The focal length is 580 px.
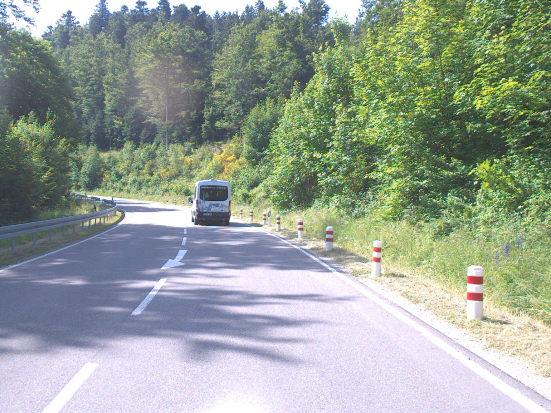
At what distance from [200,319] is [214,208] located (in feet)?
78.9

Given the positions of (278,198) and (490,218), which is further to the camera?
(278,198)

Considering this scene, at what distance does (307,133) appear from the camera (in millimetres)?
32229

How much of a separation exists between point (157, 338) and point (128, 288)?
12.3 ft

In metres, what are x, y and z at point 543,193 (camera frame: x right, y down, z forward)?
(5.72, -0.25, 12.50)

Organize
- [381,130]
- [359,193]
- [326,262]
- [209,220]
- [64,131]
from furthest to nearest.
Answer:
[64,131] → [209,220] → [359,193] → [381,130] → [326,262]

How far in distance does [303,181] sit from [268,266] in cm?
2614

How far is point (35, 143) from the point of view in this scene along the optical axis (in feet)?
125

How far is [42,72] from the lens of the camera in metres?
60.8

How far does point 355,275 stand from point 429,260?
2.49 m

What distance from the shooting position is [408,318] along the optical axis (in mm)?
7890

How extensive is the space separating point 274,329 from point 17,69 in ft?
195

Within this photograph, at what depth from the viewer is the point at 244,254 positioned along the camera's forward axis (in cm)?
1662

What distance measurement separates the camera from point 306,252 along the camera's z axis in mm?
17298

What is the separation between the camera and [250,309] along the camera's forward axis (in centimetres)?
840

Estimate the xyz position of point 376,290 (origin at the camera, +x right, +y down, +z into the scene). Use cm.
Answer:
(178, 141, 1024)

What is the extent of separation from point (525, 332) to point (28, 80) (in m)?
62.5

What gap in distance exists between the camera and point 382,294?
9.97 metres

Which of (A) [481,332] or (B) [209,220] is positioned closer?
(A) [481,332]

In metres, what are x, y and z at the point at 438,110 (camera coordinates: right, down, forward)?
(5.47, -3.07, 19.53)

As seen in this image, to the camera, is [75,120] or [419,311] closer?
[419,311]

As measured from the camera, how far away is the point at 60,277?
11470mm

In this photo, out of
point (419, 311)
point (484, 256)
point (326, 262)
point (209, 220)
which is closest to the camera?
point (419, 311)
